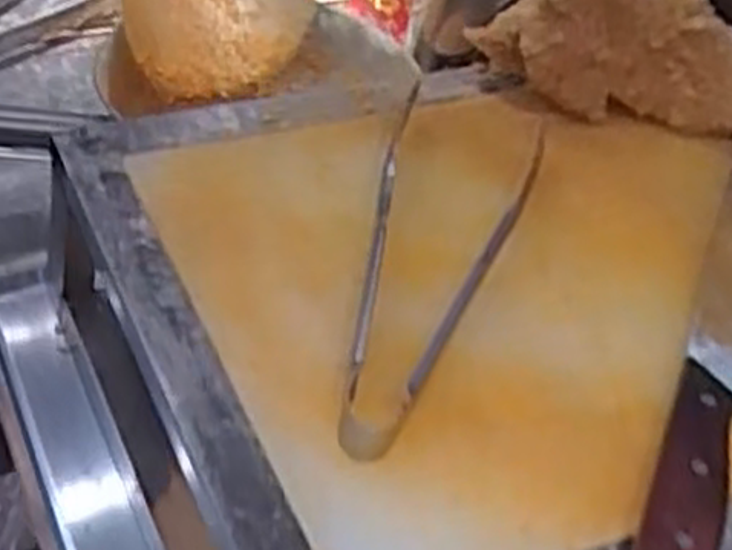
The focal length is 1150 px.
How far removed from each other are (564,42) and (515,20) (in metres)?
0.030

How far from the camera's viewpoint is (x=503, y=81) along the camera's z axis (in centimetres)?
69.0

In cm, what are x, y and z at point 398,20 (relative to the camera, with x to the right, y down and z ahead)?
(2.5, -19.6, 88.3)

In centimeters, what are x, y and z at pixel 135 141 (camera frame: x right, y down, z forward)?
(-12.3, -7.1, 60.2)

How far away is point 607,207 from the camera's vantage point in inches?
24.56

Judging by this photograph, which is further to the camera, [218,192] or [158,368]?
[218,192]

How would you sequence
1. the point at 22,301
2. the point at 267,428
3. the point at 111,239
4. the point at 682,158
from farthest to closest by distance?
1. the point at 22,301
2. the point at 682,158
3. the point at 111,239
4. the point at 267,428

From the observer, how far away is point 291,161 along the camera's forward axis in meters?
0.616

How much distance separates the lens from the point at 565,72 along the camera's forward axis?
2.161 ft

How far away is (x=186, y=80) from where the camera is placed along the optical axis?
0.818 meters

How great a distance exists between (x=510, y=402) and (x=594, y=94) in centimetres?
22.4

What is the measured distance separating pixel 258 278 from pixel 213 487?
0.121 m

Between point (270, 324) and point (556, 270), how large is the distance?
0.489 ft

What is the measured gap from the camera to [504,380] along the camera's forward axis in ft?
1.765

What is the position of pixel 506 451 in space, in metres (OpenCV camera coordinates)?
(0.059, 0.075, 0.511)

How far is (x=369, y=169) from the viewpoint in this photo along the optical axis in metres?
0.614

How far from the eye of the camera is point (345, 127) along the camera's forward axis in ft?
2.093

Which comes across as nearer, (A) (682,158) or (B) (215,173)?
(B) (215,173)

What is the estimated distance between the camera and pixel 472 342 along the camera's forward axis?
0.546 m

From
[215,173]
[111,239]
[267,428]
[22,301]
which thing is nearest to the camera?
[267,428]

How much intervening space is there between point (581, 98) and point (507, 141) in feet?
0.174

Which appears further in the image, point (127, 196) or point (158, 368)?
point (127, 196)

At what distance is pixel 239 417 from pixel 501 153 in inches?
9.54
